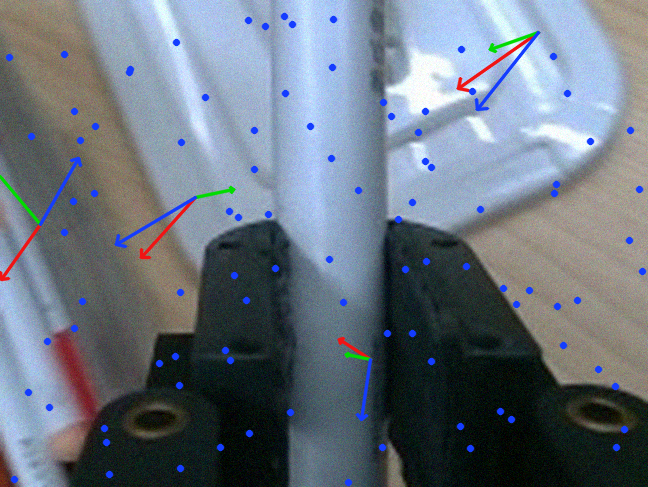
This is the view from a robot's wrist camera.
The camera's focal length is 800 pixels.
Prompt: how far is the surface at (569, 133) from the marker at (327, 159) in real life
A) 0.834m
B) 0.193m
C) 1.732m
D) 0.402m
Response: B)

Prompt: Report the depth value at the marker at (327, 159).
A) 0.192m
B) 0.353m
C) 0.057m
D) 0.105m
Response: D)

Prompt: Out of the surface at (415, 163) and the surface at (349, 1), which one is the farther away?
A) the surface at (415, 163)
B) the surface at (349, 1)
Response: A)

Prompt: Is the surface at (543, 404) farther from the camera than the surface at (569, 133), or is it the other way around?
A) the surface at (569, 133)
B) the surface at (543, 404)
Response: A)

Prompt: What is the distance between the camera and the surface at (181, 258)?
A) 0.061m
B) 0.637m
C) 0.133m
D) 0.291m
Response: D)

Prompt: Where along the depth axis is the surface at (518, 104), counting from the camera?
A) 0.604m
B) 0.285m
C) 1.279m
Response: B)

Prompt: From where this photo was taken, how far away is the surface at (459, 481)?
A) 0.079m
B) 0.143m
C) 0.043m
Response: A)

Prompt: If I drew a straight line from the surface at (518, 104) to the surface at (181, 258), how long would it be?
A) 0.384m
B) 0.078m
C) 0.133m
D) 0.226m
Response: C)

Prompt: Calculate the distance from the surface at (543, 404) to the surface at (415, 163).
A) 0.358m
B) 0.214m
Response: B)

